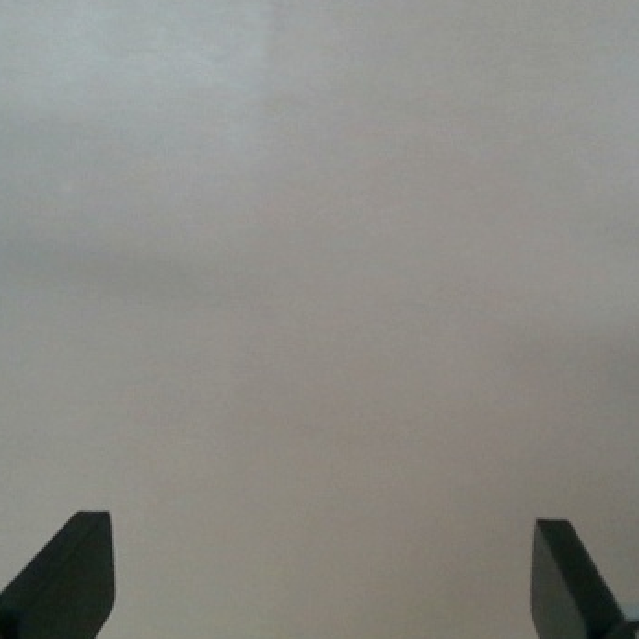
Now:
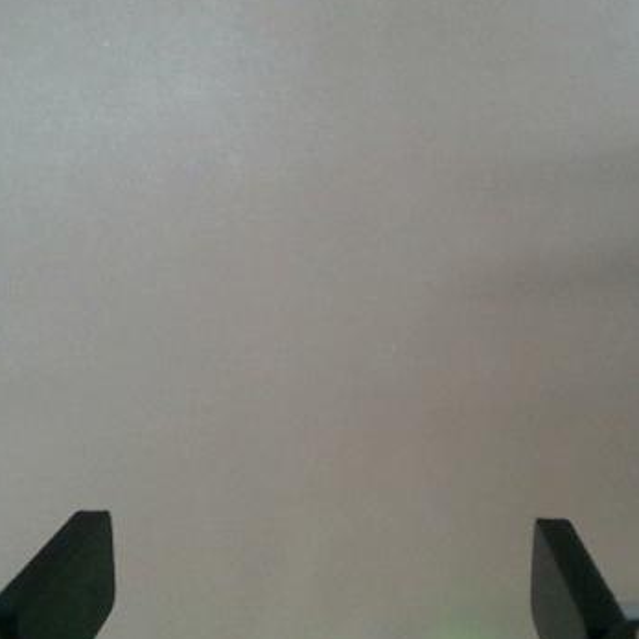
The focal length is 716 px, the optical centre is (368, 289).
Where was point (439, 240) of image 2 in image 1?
[259, 345]
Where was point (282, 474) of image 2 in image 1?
[35, 532]
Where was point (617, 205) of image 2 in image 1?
[467, 373]
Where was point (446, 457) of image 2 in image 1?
[211, 577]
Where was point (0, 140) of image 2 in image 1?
out of view
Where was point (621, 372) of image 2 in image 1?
[424, 555]
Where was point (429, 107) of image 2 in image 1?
[285, 198]
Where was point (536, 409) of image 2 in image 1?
[320, 561]
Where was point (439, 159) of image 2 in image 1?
[281, 258]
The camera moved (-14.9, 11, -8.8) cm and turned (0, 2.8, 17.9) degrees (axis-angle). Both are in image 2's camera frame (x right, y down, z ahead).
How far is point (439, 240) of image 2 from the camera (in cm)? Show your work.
Same point in image 1: (259, 345)
Lens distortion: small
Without the rotation = (259, 345) rotated by (0, -2.8, -17.9) degrees = (246, 382)
Parallax in x = 246 - 439 = -193 px
Pixels from centre = 246 - 368 = -122 px
Depth = (focal length * move right - pixels from centre * move ahead) / parallax = (716 * (-14.9) - (-122) * (-8.8)) / (-193) = (-10668.4 - 1073.6) / (-193) = -11742 / (-193) = 60.8 cm
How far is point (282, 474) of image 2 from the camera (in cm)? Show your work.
Same point in image 1: (35, 532)
Lens distortion: small
Without the rotation = (35, 532) rotated by (0, -2.8, -17.9) degrees = (86, 635)
Parallax in x = 86 - 282 = -196 px
Pixels from centre = 86 - 368 = -282 px
Depth = (focal length * move right - pixels from centre * move ahead) / parallax = (716 * (-14.9) - (-282) * (-8.8)) / (-196) = (-10668.4 - 2481.6) / (-196) = -13150 / (-196) = 67.1 cm
